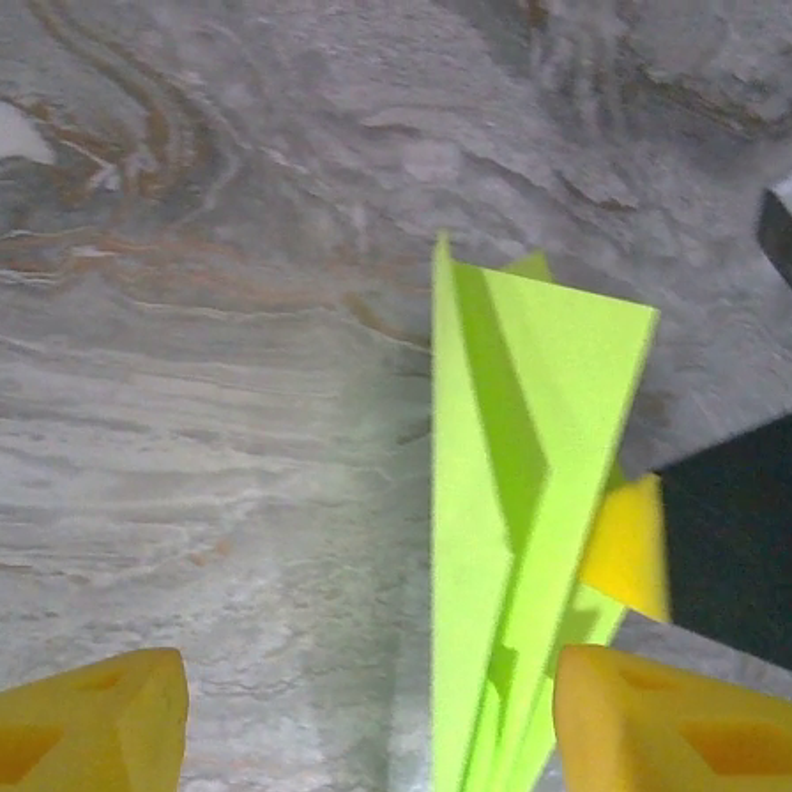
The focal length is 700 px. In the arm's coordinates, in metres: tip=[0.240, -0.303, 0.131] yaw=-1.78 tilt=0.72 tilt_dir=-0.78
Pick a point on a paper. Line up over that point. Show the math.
Paper: pixel (536, 357)
Spot straight below the gripper: (196, 602)
Error right in the image ≈ 0.068 m
Error up in the image ≈ 0.061 m
Image right, in the arm's axes = (cos(yaw), sin(yaw)) = (cos(-1.78), sin(-1.78)) = (-0.208, -0.978)
Image up, in the arm's axes = (-sin(yaw), cos(yaw)) = (0.978, -0.208)
Move = error right · image right + error up · image up = 0.068 · (-0.208, -0.978) + 0.061 · (0.978, -0.208) = (0.046, -0.079) m
New position = tip + move = (0.240, -0.303) + (0.046, -0.079) = (0.286, -0.382) m
Length of the move = √(0.046² + (-0.079)²) = 0.091 m
Lined up already (within 0.02 m)? 0.091 ≥ 0.02, so no
